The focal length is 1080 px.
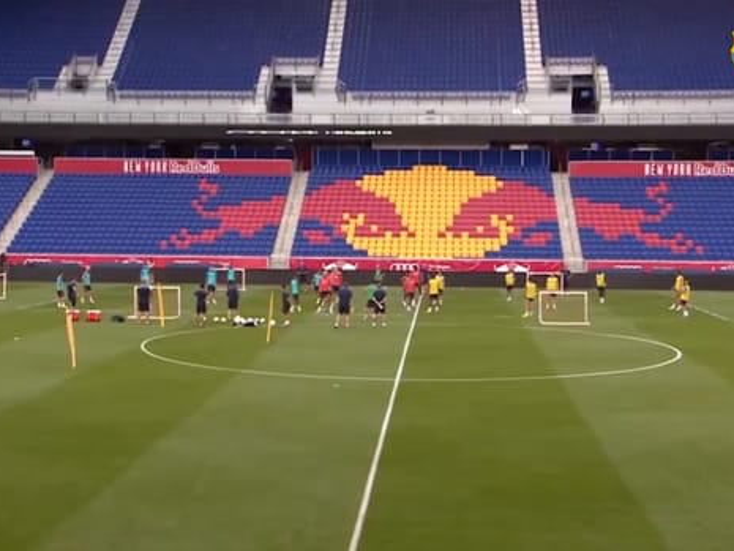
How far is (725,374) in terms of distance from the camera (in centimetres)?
2488

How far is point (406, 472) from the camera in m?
15.6

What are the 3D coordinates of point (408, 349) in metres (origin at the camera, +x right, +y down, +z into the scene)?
(1.10, 1.99, 29.00)

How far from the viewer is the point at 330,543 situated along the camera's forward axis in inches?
484

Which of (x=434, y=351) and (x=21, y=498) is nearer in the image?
(x=21, y=498)

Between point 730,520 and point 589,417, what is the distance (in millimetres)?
6330

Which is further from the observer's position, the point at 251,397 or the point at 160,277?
the point at 160,277

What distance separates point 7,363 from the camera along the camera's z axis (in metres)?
25.4

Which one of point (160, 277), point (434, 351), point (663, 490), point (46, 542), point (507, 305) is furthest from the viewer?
point (160, 277)

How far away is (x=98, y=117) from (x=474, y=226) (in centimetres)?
2271

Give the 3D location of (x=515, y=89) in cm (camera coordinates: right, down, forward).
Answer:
(870, -1094, 6381)

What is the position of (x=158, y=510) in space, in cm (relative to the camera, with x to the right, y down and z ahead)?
(-262, 296, 1351)

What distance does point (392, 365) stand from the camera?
2601 centimetres

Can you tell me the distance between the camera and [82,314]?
36.8m

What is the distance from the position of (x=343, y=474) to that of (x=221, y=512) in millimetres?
2480

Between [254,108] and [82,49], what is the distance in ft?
42.0

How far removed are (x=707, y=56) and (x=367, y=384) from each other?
49.5 m

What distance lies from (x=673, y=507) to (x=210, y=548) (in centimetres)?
596

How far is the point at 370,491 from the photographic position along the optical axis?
1451 centimetres

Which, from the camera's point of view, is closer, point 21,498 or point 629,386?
point 21,498

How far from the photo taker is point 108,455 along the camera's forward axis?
16.4m

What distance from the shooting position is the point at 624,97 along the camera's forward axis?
62688 mm

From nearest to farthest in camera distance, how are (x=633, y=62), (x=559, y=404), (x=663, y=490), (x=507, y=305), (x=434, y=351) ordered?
(x=663, y=490), (x=559, y=404), (x=434, y=351), (x=507, y=305), (x=633, y=62)
